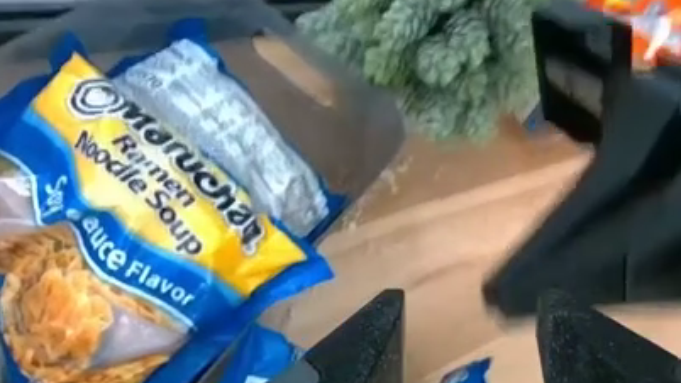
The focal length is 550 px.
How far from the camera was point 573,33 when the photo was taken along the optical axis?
0.20 metres

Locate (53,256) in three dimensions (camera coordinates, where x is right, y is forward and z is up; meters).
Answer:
(-0.106, 0.220, -0.025)

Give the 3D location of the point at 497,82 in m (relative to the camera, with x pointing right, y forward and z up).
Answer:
(0.083, 0.284, 0.058)

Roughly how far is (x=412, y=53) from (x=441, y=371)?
0.17 m

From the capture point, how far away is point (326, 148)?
31.2 centimetres

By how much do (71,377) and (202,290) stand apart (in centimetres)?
5.2

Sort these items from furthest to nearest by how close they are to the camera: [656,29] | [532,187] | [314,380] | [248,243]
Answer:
[532,187], [656,29], [248,243], [314,380]

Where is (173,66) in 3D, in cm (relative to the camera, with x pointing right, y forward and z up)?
(-7.9, 27.9, 6.0)

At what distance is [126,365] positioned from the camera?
0.21m

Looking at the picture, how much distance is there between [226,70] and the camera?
11.81 inches

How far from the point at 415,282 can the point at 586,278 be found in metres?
0.19

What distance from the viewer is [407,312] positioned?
31.2 centimetres

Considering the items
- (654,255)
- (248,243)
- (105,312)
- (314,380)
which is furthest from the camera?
(248,243)

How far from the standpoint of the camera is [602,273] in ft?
0.46

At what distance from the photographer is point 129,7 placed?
0.892 ft

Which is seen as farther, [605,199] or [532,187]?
[532,187]

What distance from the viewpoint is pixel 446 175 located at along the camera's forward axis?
14.58 inches

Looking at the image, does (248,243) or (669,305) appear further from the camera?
(248,243)

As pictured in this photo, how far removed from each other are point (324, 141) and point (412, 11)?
8.5 centimetres

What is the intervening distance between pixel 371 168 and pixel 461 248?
87 mm

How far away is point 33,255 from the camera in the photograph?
8.77 inches

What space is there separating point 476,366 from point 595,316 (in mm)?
238

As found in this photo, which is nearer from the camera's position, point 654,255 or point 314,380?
point 314,380
